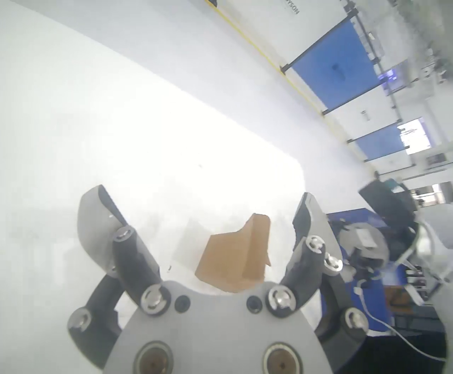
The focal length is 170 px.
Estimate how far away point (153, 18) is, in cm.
141.5
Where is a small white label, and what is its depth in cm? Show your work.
Pixel: (365, 238)
Edge pixels: (360, 228), (371, 247)
Span in pixels = √((371 − 360)² + (247 − 228)²) = 22 px
Physical span ≈ 3.4 cm
Distance = focal length × physical span ÷ span in pixels = 170 × 3.4 ÷ 22 = 26.3 cm
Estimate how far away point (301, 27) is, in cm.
222.9
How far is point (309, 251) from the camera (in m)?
0.079
